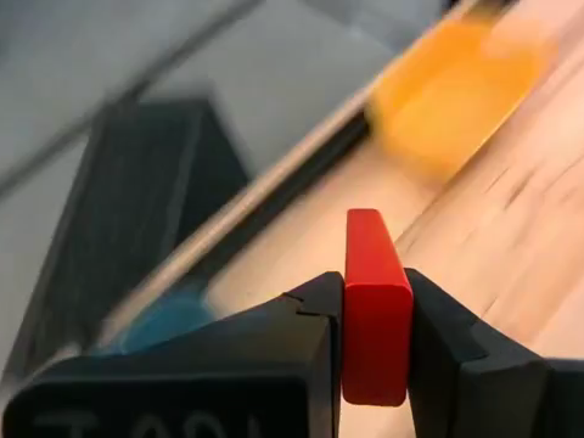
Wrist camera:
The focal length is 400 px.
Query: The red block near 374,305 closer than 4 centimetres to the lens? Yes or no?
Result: no
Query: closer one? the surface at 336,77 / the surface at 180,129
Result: the surface at 180,129
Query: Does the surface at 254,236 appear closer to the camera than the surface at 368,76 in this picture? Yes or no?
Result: yes
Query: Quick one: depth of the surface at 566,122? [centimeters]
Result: 36.1 centimetres
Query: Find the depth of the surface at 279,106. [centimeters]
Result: 159.0 centimetres
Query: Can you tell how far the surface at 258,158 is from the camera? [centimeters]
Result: 149.1 centimetres
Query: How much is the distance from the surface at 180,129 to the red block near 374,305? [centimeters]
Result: 80.5 centimetres
